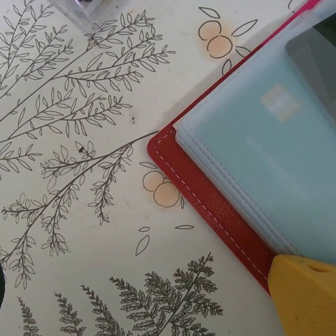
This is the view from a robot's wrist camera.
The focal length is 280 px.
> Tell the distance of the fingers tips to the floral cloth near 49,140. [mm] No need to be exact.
Approximately 66 millimeters.
